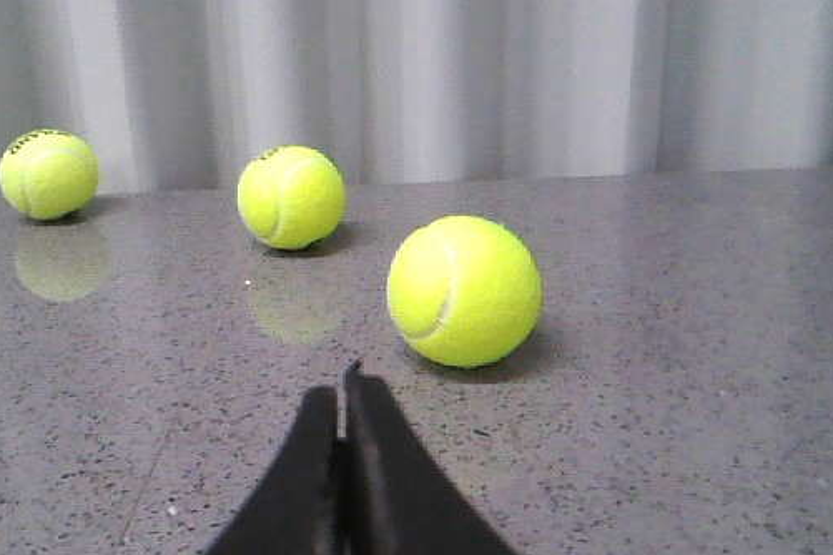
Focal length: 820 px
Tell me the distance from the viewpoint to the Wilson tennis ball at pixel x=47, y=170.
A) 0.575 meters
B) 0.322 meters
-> A) 0.575 meters
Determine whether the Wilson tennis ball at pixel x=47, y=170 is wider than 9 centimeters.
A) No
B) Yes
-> A) No
